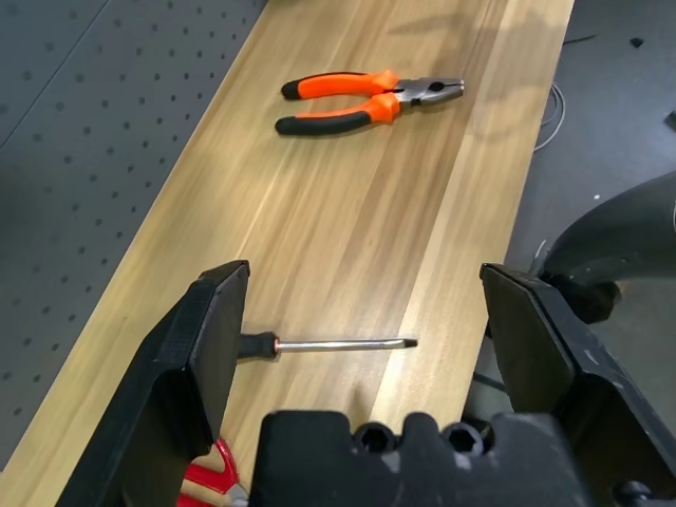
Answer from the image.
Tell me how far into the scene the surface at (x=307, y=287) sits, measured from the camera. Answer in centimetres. About 30.4 centimetres.
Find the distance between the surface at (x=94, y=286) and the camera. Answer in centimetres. That's 32.2 centimetres.
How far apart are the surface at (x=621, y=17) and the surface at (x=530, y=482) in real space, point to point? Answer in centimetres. approx 134.9 centimetres
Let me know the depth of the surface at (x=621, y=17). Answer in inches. Around 40.7 inches.
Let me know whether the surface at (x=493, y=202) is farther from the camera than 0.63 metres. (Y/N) N
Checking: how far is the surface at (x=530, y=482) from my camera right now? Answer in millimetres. Estimated at 54 millimetres.
